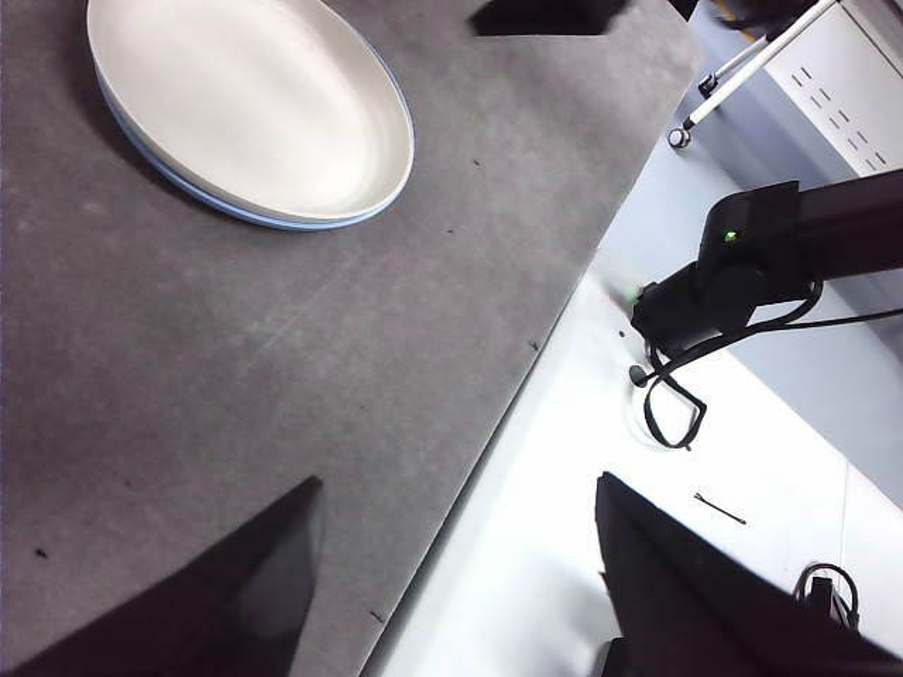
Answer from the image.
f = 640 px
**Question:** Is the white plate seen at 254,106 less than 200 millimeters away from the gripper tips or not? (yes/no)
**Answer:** no

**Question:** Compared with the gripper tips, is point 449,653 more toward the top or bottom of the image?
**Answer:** Point 449,653 is closer to the bottom edge than the gripper tips.

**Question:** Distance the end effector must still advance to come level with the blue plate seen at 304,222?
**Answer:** The blue plate seen at 304,222 is 28.6 centimeters ahead.

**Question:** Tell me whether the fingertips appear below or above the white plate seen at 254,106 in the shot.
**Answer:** The fingertips appear below the white plate seen at 254,106 in the shot.

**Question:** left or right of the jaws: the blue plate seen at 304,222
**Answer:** From what I can see, left.

